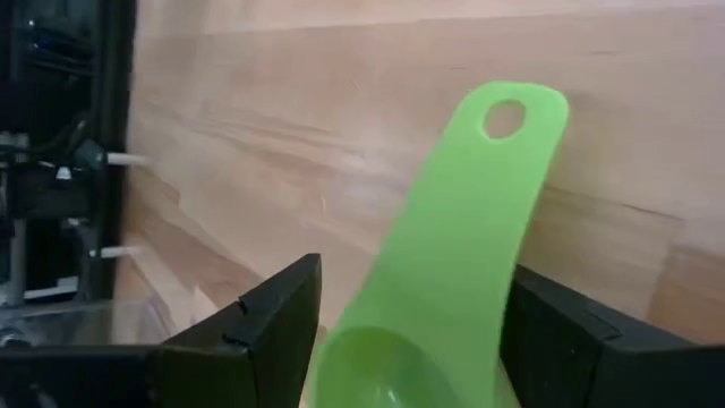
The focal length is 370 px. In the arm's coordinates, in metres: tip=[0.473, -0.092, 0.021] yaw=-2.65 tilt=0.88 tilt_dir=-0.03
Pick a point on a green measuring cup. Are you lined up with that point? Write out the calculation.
Green measuring cup: at (436, 311)
Spot straight below the gripper: (451, 260)
Gap right in the image ≈ 0.018 m (as if seen from straight overhead; perspective puts the point's pixel left of the landing spot)
Gap up in the image ≈ -0.009 m
Image right, in the arm's axes = (cos(yaw), sin(yaw)) = (cos(-2.65), sin(-2.65)) = (-0.882, -0.472)
Image up, in the arm's axes = (-sin(yaw), cos(yaw)) = (0.472, -0.882)
Move = gap right · image right + gap up · image up = 0.018 · (-0.882, -0.472) + (-0.009) · (0.472, -0.882) = (-0.020, -0.001) m
New position = tip + move = (0.473, -0.092) + (-0.020, -0.001) = (0.453, -0.093) m
Distance to move = √((-0.020)² + (-0.001)²) = 0.02002 m
Lined up (within 0.02 m)? 0.02002 ≥ 0.02, so no
